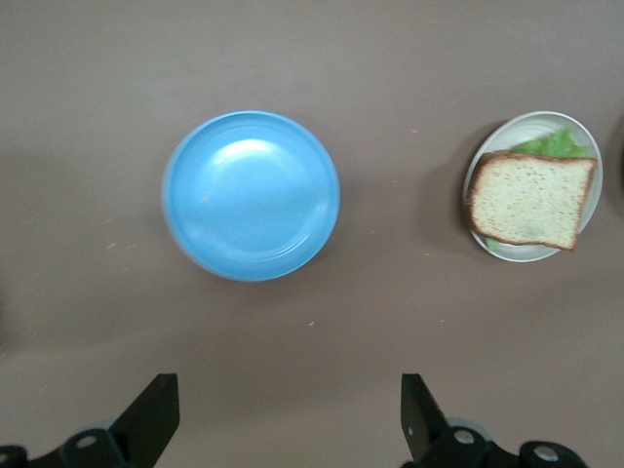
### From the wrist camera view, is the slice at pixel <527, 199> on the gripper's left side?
nope

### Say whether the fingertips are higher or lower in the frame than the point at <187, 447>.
higher

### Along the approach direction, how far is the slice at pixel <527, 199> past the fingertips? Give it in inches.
12.1 in

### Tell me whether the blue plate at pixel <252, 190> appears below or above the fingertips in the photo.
above

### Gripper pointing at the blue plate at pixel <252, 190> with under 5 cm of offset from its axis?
nope

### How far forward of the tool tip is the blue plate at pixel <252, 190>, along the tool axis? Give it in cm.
29.9 cm

